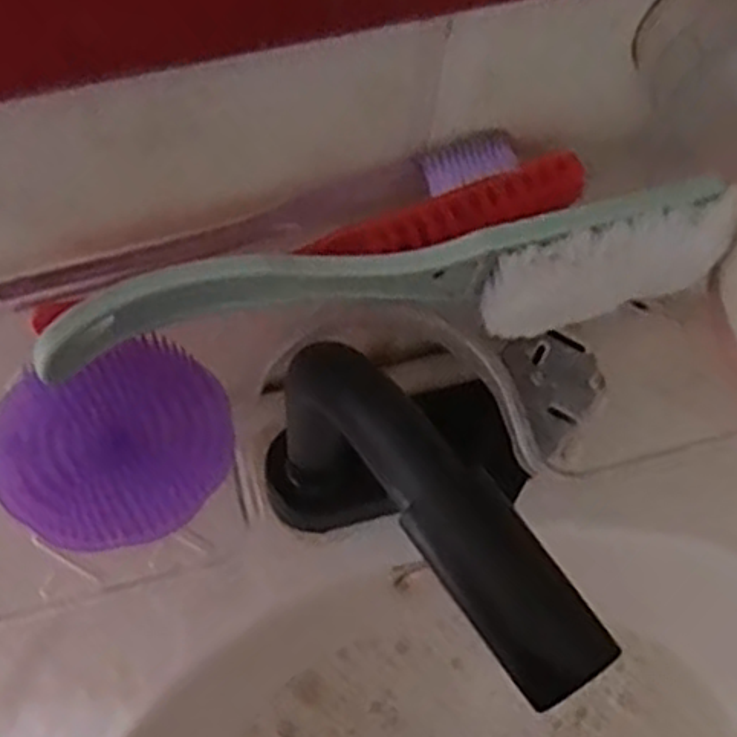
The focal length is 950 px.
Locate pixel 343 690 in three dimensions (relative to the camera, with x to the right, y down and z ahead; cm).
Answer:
(-1.4, 17.3, 50.8)

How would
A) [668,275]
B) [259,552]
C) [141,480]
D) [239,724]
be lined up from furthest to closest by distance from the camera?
[239,724]
[259,552]
[668,275]
[141,480]

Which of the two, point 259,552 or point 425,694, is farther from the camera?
point 425,694

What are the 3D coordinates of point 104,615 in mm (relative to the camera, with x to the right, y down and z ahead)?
(-121, 114, 429)

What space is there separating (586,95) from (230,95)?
121 millimetres

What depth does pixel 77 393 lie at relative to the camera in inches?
11.79

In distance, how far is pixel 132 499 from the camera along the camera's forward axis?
0.28 metres

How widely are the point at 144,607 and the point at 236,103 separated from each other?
0.821 feet

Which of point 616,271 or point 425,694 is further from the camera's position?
point 425,694

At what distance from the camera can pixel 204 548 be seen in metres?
0.44

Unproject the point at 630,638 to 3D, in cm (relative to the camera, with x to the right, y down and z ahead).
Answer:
(14.0, 14.5, 51.1)

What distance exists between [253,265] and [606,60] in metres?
0.13

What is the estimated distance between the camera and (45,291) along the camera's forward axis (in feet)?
0.98

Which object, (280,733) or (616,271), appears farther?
(280,733)

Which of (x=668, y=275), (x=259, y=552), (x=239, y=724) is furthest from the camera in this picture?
(x=239, y=724)

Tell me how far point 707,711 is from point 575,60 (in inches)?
14.23

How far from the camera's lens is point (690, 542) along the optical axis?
0.50m

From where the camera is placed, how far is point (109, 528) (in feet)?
0.92

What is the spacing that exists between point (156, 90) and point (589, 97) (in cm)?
14.4

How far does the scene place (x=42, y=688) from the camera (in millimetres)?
426

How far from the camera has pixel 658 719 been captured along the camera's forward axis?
1.661ft

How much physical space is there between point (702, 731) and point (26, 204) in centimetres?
42.8

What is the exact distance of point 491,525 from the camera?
0.860 ft
